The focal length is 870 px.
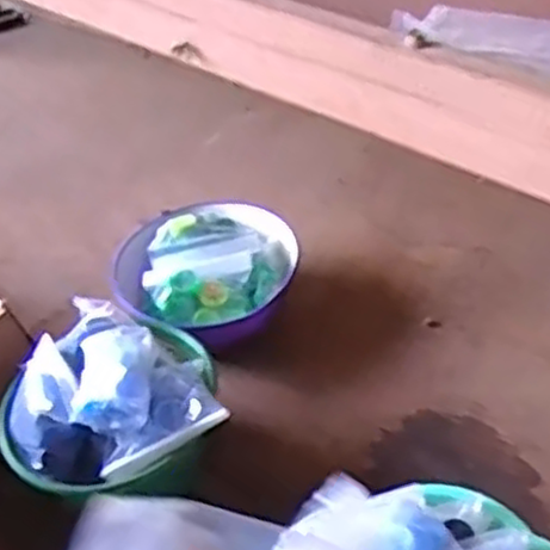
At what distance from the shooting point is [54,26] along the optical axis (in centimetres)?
166.4

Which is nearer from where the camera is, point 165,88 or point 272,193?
point 272,193

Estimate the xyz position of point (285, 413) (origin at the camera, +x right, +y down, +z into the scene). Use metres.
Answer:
(0.011, 0.138, 0.854)

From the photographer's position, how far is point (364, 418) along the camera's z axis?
0.862 metres

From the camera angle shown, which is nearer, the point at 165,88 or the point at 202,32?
the point at 202,32

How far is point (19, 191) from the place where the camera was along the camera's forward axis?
4.067ft

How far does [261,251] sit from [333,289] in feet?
0.323

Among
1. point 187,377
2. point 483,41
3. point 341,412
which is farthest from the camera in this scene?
point 341,412

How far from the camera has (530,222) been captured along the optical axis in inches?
39.84

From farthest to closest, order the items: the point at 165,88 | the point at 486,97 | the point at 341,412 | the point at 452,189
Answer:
the point at 165,88, the point at 452,189, the point at 341,412, the point at 486,97

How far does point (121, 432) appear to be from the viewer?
2.453 feet

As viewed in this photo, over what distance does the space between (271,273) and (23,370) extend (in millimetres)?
302

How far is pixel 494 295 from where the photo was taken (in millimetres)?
991

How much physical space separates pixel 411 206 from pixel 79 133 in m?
0.488

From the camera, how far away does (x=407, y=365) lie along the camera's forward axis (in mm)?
914

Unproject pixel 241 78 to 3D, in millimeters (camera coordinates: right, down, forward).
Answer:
(-26, -150, 682)

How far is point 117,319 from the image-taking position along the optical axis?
842 millimetres

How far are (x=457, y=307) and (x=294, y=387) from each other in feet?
0.737

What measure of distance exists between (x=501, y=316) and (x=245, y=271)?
0.287m

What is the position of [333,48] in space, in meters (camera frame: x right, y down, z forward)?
(0.039, -0.152, 0.602)

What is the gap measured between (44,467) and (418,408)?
0.369 meters

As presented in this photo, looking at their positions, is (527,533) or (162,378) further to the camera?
(162,378)

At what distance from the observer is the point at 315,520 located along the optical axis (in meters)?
0.522
